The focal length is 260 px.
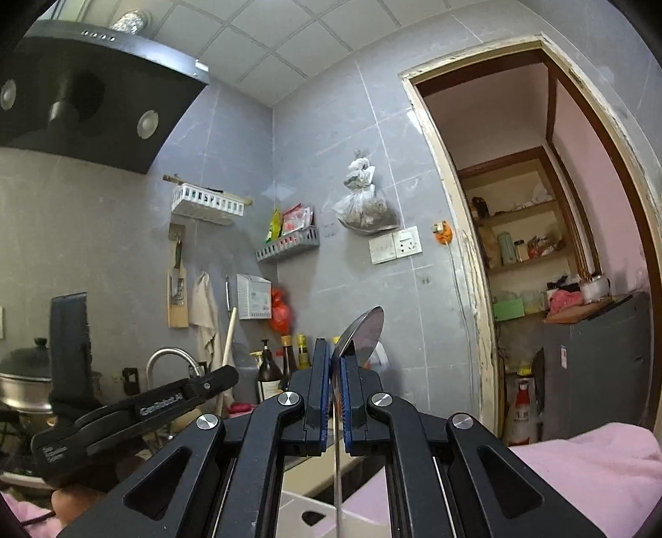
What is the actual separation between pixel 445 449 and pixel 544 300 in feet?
6.394

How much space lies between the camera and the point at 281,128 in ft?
4.189

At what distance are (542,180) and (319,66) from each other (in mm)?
1806

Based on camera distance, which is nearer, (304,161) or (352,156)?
(352,156)

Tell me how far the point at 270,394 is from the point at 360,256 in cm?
54.9

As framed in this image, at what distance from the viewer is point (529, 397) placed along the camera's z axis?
3.642ft

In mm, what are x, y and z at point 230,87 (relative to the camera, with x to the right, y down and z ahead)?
(-549, -1009, 1117)

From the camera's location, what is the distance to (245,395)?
81.5 cm

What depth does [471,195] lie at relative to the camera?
6.181ft

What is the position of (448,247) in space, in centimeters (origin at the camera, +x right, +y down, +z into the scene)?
(34.3, -6.5, 71.4)

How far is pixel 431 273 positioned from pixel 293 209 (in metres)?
0.615

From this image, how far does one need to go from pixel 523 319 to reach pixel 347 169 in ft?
5.346

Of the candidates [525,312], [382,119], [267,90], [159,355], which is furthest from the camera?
[525,312]

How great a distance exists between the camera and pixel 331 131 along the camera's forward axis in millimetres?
1044

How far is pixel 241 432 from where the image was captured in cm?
6.7

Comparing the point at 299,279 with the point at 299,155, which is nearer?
the point at 299,279

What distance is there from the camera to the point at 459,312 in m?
0.673

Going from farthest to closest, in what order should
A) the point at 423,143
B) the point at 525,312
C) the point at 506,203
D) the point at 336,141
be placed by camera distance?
1. the point at 506,203
2. the point at 525,312
3. the point at 336,141
4. the point at 423,143

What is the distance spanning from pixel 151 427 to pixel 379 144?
100.6 cm

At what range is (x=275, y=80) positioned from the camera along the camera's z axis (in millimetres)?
1157

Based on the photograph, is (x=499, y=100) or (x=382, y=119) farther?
(x=499, y=100)

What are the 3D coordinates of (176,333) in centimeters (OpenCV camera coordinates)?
(-48.3, 19.8, 70.1)

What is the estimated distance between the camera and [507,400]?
131.2 cm
